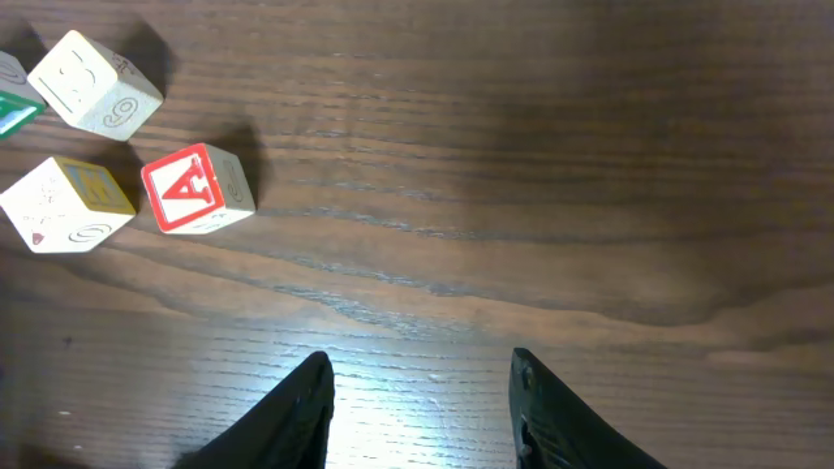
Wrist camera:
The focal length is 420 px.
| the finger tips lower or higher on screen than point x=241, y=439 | higher |
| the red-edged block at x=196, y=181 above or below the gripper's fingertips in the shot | above |
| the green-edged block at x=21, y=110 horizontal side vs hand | left |
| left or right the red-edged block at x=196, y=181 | left |
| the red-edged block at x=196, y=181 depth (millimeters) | 171 |
